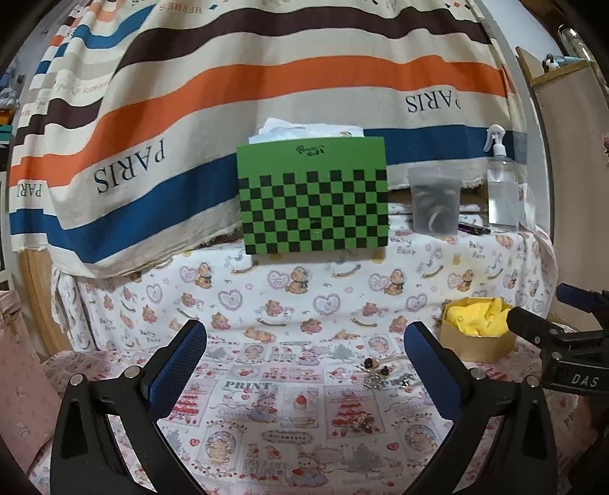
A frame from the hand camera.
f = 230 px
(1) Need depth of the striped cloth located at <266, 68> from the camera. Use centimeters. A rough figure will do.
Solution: It's roughly 30 centimeters from the lens.
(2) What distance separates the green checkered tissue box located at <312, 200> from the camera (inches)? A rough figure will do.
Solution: It's about 10 inches away.
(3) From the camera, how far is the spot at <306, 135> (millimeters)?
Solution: Around 273 millimeters.
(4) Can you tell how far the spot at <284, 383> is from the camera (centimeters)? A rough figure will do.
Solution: About 23 centimeters from the camera.
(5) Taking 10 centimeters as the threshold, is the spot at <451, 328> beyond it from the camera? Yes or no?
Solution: Yes
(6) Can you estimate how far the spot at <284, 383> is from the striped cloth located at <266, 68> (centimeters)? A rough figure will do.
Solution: Best guess: 46 centimeters.
